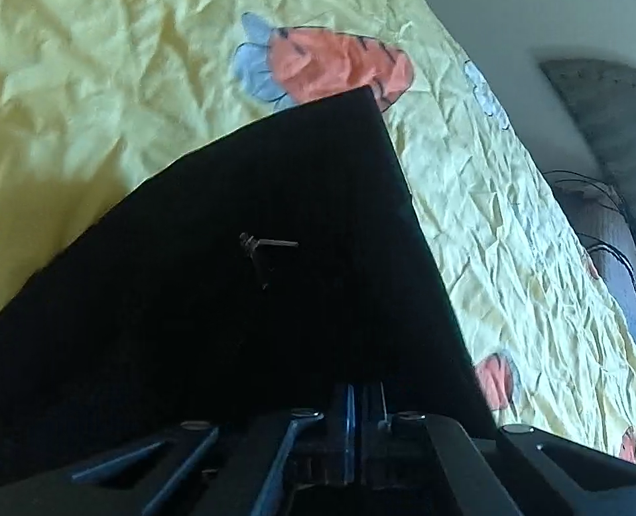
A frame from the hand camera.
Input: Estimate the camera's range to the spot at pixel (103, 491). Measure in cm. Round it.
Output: 7 cm
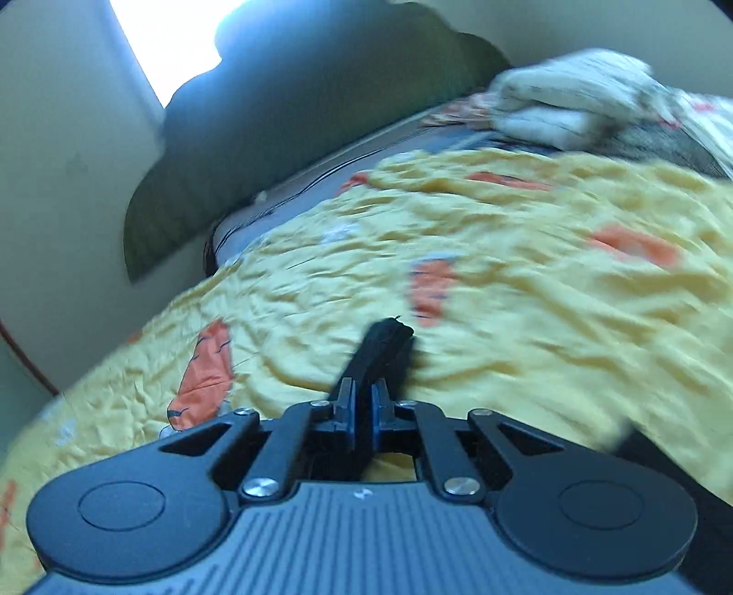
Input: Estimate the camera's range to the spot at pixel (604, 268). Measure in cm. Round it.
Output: 21 cm
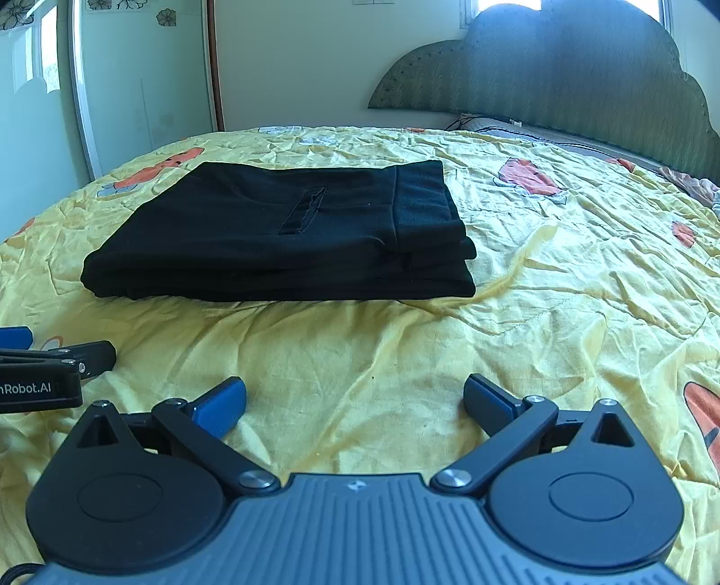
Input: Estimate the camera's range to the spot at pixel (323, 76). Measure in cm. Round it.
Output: 137 cm
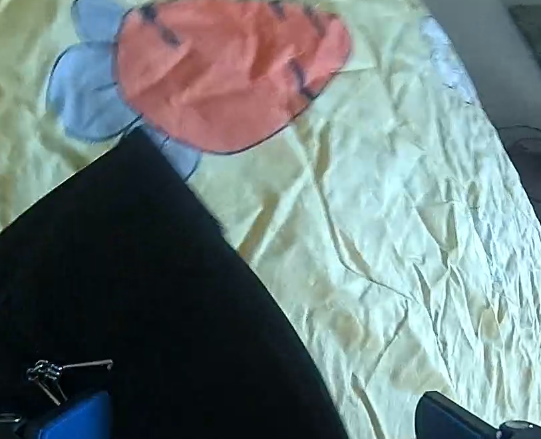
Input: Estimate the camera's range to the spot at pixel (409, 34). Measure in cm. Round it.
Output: 45 cm
